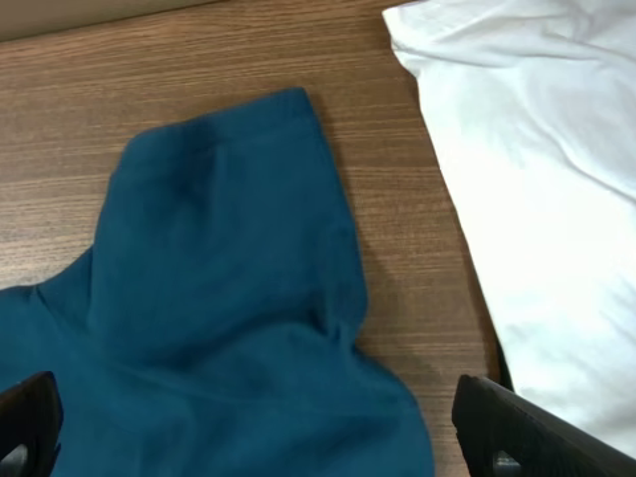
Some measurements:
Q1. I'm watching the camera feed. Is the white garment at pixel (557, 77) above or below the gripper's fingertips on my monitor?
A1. The white garment at pixel (557, 77) appears above the gripper's fingertips in the photo.

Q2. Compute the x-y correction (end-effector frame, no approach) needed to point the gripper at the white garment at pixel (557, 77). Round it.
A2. 15 centimetres to the right and 5 centimetres up should do it.

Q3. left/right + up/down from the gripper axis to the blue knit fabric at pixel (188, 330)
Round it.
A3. In gripper coordinates, pointing the fingers straight at the blue knit fabric at pixel (188, 330) calls for a shift of 5 centimetres to the left and 8 centimetres down.

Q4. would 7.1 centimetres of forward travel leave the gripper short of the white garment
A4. Yes

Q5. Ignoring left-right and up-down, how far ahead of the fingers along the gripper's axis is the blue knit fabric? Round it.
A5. Looks like 13 centimetres.

